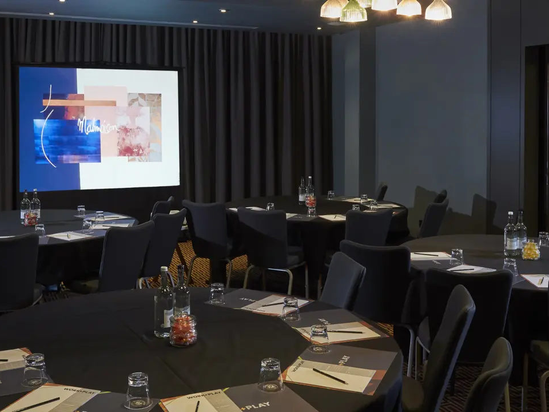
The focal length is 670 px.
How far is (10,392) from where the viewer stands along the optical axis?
5.79 feet

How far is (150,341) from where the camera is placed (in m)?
2.24

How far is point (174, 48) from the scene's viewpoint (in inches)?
333

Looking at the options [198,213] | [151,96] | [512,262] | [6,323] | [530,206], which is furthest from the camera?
[151,96]

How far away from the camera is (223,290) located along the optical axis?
2864 millimetres

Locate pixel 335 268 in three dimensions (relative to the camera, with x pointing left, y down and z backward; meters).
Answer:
(-0.28, 0.29, -3.10)

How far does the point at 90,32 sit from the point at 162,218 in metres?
4.25

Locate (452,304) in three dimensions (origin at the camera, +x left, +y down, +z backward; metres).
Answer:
(-0.65, 0.36, -2.47)

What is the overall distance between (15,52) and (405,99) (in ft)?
15.3

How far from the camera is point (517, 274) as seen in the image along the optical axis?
3449mm

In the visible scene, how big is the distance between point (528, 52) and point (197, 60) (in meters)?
4.00

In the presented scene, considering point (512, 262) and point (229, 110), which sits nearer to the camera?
point (512, 262)

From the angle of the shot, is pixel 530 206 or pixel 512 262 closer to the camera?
pixel 512 262

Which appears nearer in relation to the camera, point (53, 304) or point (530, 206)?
point (53, 304)

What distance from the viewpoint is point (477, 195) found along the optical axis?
727cm

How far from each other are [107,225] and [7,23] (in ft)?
12.5

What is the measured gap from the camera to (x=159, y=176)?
8.47 meters

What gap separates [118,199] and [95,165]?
51 cm

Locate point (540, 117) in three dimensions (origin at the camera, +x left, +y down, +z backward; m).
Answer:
(-2.61, -0.87, -6.70)

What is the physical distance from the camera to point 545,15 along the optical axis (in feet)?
20.8

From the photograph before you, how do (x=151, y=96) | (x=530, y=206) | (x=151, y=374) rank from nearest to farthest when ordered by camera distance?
1. (x=151, y=374)
2. (x=530, y=206)
3. (x=151, y=96)

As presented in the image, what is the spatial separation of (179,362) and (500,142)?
5.63m

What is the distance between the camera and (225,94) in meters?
8.82
